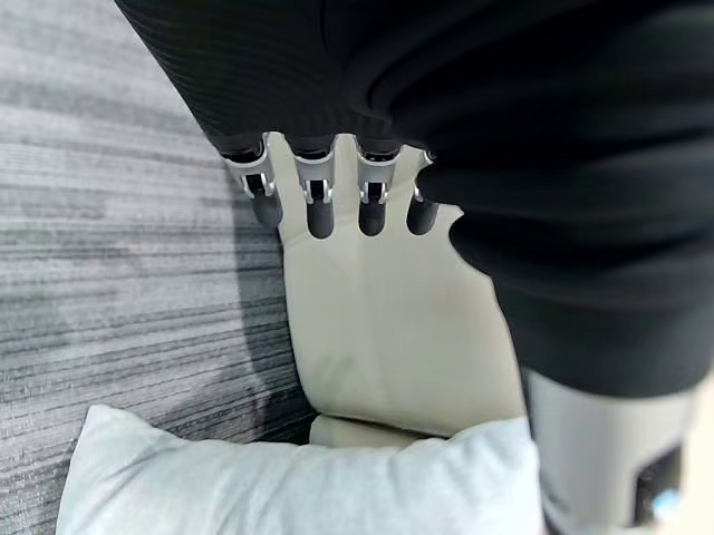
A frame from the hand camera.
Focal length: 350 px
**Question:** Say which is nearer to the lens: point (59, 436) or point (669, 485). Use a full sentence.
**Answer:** Measured from the camera, the closer of point (59, 436) and point (669, 485) is point (669, 485).

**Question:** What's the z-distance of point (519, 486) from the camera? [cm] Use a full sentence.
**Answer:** The camera is separated from point (519, 486) by 23.1 centimetres.

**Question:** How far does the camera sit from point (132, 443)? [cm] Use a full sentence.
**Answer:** As far as I can tell, point (132, 443) is 34.4 centimetres from the camera.

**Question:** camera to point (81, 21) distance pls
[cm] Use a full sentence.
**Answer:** The camera sees point (81, 21) at a depth of 45.6 centimetres.

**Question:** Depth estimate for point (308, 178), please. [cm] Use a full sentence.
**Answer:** Along the camera's viewing axis, point (308, 178) is 15.8 centimetres out.

